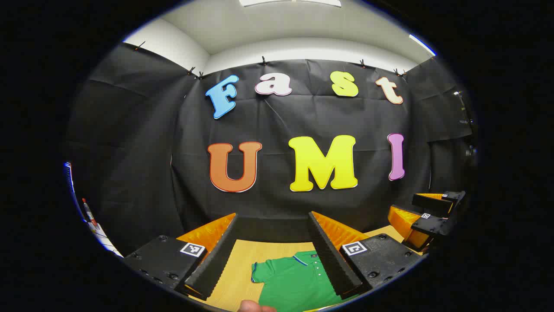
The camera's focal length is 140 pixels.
the table at <242, 259> distance from lens: 25.2 cm
distance from camera to point <339, 193>: 38.8 cm
Euclidean the table at <242, 259>–point <333, 172>: 38.6 cm
viewer distance to point <333, 172>: 40.3 cm
closer one (point <240, 258>, point <332, 187>): point <240, 258>
dist point <290, 124> to point <196, 184>: 41.3 cm
closer one (point <196, 184>, point <255, 243>): point <255, 243>
